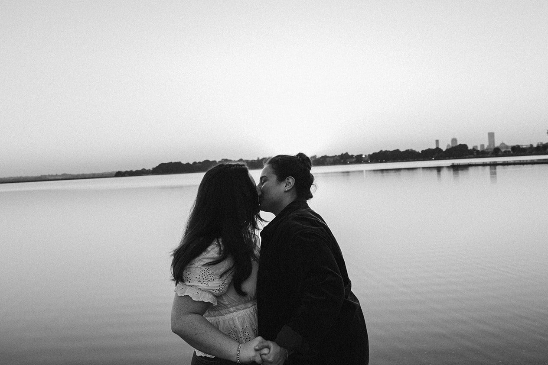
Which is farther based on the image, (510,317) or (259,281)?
(510,317)

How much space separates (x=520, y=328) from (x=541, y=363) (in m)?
1.27

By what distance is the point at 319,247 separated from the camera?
2341mm

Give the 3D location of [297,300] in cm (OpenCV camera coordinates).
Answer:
(12, 60, 240)

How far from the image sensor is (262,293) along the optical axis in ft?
8.16

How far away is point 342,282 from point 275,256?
363 millimetres

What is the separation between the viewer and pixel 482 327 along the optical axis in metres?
6.40

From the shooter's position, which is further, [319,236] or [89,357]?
[89,357]

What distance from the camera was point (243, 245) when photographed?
240 cm

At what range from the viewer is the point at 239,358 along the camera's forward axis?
2.27 metres

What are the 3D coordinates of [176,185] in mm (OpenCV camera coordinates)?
(-15045, 514, 72105)

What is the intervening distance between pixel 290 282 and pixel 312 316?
206 mm

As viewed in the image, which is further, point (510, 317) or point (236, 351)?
point (510, 317)

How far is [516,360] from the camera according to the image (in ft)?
17.3

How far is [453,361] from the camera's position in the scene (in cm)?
532

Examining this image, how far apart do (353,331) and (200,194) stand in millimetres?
1088

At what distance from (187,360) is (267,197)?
3958mm

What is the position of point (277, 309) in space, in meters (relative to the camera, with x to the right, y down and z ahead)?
(0.02, 0.66, 2.45)

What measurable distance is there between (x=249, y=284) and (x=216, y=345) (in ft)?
1.19

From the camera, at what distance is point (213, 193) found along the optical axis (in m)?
2.44

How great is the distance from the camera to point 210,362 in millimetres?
2447

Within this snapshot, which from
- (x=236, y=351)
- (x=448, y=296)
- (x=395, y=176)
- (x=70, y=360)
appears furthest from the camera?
(x=395, y=176)

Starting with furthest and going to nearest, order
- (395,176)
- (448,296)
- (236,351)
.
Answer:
(395,176), (448,296), (236,351)
